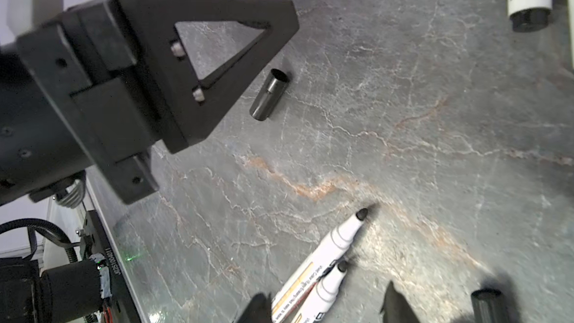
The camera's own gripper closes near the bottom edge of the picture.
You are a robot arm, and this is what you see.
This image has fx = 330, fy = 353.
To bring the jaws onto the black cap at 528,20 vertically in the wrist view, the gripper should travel 63 millimeters up.
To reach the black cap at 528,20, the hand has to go right.
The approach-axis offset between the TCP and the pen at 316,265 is 72 millimeters.
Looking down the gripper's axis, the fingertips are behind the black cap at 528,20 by 68 millimeters.
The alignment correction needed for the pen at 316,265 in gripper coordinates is 4 millimeters left and 65 millimeters down.
